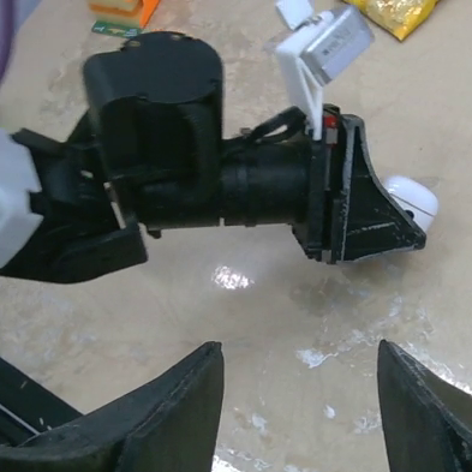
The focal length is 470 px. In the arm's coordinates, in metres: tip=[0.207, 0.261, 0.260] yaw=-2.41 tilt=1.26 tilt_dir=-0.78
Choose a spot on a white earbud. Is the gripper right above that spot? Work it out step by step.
White earbud: at (411, 195)
Spot straight below the gripper: (364, 430)
Error right in the image ≈ 0.050 m
Error up in the image ≈ 0.165 m
Image right, in the arm's axes = (cos(yaw), sin(yaw)) = (cos(-2.41), sin(-2.41)) = (-0.744, -0.668)
Image up, in the arm's axes = (-sin(yaw), cos(yaw)) = (0.668, -0.744)
Move = error right · image right + error up · image up = 0.050 · (-0.744, -0.668) + 0.165 · (0.668, -0.744) = (0.073, -0.156) m
Target = tip + move = (0.207, 0.261) + (0.073, -0.156) = (0.280, 0.105) m
Distance to move = √(0.073² + (-0.156)²) = 0.172 m
Lined up (within 0.02 m)? 0.172 ≥ 0.02, so no
